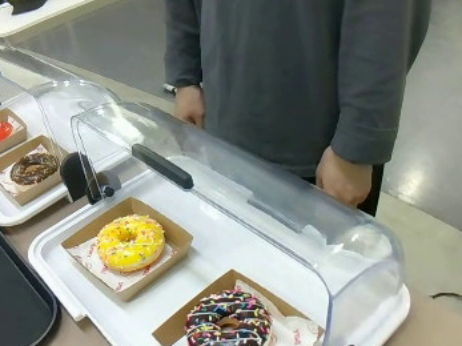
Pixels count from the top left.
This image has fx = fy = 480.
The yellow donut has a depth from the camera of 64 centimeters.
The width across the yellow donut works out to 9 centimeters.
